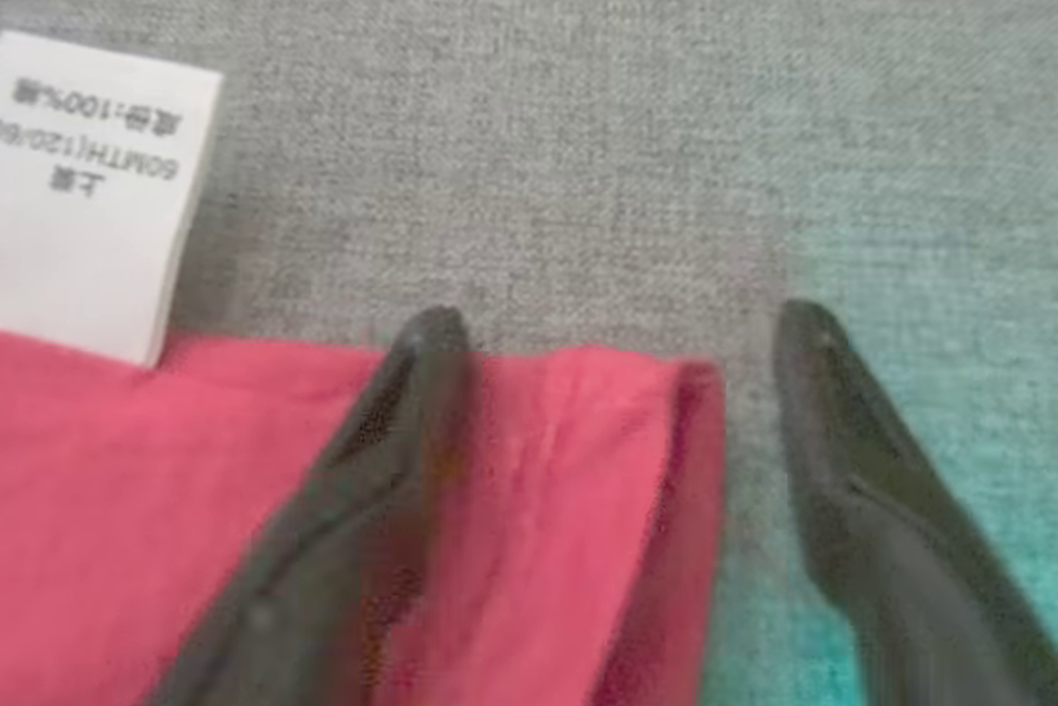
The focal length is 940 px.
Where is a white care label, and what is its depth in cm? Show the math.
Location: (67, 193)
Edge pixels: (30, 334), (102, 51)
Apparent size = √((102 - 30)² + (334 - 51)²) = 292 px
Actual size ≈ 3.1 cm
Depth = focal length × actual size / apparent size = 940 × 3.1 / 292 = 10.0 cm
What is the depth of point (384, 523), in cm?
8.1
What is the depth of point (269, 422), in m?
0.097
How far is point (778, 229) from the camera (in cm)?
10.9
